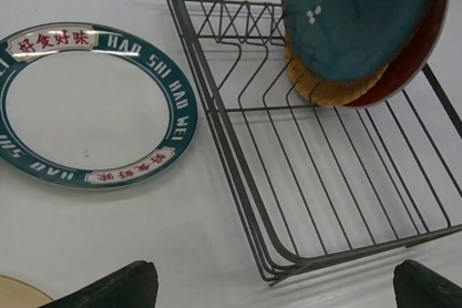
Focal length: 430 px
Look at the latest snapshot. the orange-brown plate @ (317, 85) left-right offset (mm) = right: 36
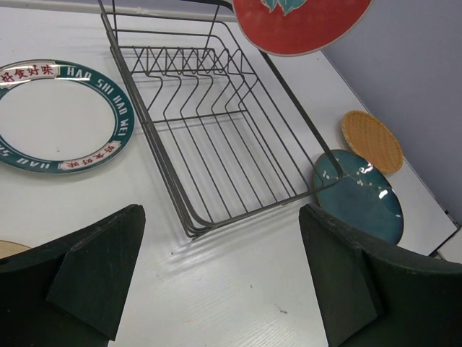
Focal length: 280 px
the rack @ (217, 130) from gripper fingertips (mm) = 373
